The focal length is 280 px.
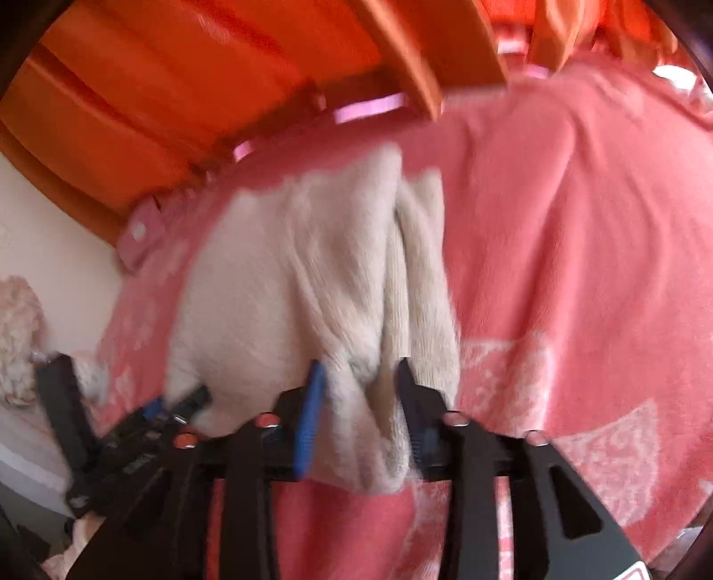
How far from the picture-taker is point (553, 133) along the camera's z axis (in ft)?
0.635

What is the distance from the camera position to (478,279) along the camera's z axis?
168 mm

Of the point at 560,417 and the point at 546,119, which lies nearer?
the point at 560,417

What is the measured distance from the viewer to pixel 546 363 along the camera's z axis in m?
0.126

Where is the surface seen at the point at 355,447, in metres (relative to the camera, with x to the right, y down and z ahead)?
(-0.002, 0.065, 0.110)

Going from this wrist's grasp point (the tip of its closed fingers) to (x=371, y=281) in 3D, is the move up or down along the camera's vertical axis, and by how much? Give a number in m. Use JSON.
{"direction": "up", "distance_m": 0.046}

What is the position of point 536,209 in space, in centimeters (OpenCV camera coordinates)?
(13.3, -6.9, 17.0)

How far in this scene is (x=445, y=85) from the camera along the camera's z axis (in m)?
0.322

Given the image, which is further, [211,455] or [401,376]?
[401,376]

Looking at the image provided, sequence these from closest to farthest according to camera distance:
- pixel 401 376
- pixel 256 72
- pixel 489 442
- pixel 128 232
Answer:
pixel 489 442, pixel 401 376, pixel 256 72, pixel 128 232

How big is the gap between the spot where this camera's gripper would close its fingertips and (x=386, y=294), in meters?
0.043

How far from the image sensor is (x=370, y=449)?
0.356 ft

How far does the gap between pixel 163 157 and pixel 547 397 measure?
2.640 ft

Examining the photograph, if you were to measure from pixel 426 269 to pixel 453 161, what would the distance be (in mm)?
153

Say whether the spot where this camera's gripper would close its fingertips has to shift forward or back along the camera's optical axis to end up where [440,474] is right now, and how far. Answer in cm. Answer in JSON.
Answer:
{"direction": "back", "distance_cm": 6.4}

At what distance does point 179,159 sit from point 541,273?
0.768 metres

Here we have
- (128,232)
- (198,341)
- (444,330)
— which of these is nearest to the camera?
(444,330)

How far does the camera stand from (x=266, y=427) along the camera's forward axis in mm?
74

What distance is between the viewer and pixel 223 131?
19.82 inches

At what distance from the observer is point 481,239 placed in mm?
179

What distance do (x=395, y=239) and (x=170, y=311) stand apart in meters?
0.363

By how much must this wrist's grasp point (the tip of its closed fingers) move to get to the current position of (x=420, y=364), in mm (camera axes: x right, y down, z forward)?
(29, -4, 6)

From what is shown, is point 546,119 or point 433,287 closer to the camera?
point 433,287

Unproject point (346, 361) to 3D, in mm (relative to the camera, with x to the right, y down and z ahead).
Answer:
(-6, 28, 123)

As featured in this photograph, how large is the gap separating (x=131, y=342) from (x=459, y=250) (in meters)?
0.549

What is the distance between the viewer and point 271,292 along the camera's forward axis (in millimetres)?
164

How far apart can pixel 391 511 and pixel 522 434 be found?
3.26 inches
